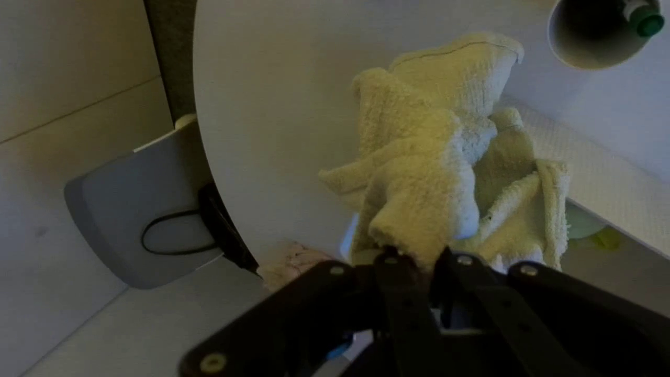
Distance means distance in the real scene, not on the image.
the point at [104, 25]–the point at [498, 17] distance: 177 centimetres.
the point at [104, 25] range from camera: 166 centimetres.
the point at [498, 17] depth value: 45 centimetres.
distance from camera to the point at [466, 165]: 14 centimetres.
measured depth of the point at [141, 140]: 207 centimetres.
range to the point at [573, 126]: 48 centimetres.
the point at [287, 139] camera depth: 76 centimetres.
